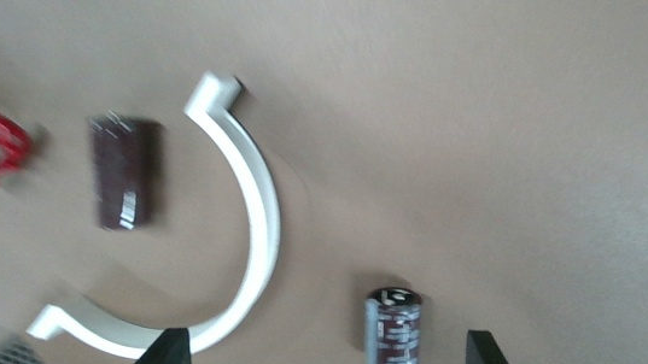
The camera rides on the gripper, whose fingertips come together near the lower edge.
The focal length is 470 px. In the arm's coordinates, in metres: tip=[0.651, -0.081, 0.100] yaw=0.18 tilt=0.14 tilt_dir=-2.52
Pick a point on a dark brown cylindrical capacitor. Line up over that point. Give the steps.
Dark brown cylindrical capacitor: at (392, 309)
Going straight down, the gripper lands at: (362, 259)
Gap right in the picture ≈ 0.018 m
Gap up in the picture ≈ -0.020 m
Picture right, in the arm's axes = (cos(yaw), sin(yaw)) = (cos(0.18), sin(0.18)) = (0.984, 0.179)
Picture up, in the arm's axes = (-sin(yaw), cos(yaw)) = (-0.179, 0.984)
Move = gap right × picture right + gap up × picture up = 0.018 × (0.984, 0.179) + (-0.020) × (-0.179, 0.984) = (0.021, -0.016) m
New position = tip + move = (0.651, -0.081) + (0.021, -0.016) = (0.672, -0.097) m
Length of the move = √(0.021² + (-0.016)²) = 0.026 m
Already lined up (within 0.02 m)? 0.026 ≥ 0.02, so no
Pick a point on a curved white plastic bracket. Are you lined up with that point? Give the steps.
Curved white plastic bracket: at (89, 323)
Going straight down, the gripper lands at: (362, 259)
Gap right in the picture ≈ -0.168 m
Gap up in the picture ≈ -0.040 m
Picture right, in the arm's axes = (cos(yaw), sin(yaw)) = (cos(0.18), sin(0.18)) = (0.984, 0.179)
Picture up, in the arm's axes = (-sin(yaw), cos(yaw)) = (-0.179, 0.984)
Move = gap right × picture right + gap up × picture up = -0.168 × (0.984, 0.179) + (-0.040) × (-0.179, 0.984) = (-0.158, -0.069) m
New position = tip + move = (0.651, -0.081) + (-0.158, -0.069) = (0.493, -0.150) m
Length of the move = √((-0.158)² + (-0.069)²) = 0.172 m
Lined up (within 0.02 m)? 0.172 ≥ 0.02, so no
